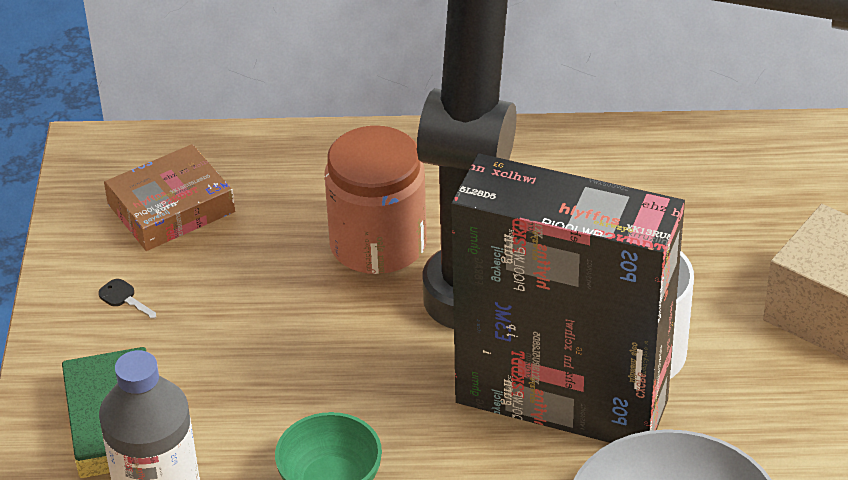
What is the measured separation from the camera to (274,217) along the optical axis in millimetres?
1839

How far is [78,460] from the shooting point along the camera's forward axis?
1613 millimetres

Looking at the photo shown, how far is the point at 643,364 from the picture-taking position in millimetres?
1569

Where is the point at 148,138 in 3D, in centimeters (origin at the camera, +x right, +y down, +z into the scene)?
(-25.1, -9.2, 191.9)

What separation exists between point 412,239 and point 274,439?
0.726 ft

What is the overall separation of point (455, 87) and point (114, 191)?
1.250 ft

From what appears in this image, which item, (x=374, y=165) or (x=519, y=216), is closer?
(x=519, y=216)

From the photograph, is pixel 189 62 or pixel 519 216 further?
pixel 189 62

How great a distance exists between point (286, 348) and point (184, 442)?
0.206 metres

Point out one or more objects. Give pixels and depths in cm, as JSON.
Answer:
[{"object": "box", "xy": [169, 197], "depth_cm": 181.9}]

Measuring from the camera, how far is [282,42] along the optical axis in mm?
2224

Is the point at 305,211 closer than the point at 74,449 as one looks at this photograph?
No

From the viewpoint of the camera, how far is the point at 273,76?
7.402 ft

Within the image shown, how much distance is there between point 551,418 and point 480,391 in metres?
0.060

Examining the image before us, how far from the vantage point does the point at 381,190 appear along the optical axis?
1.716 metres

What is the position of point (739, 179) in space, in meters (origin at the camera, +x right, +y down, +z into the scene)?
(0.279, -0.053, 1.860)

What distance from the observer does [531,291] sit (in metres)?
1.559

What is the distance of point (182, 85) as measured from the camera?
226.5 centimetres
